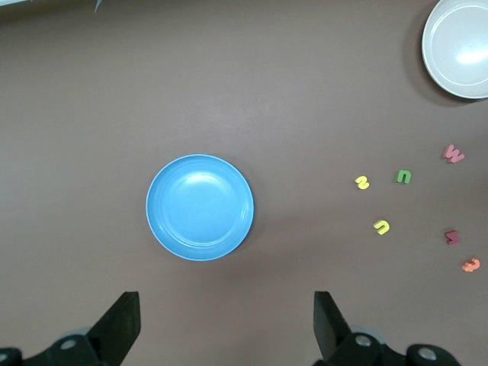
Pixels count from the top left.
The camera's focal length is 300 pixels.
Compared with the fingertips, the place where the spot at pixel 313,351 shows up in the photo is lower.
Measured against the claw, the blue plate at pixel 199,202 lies left.
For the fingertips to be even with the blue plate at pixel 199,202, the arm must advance 15.6 in.
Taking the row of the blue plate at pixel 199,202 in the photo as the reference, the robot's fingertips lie below it.
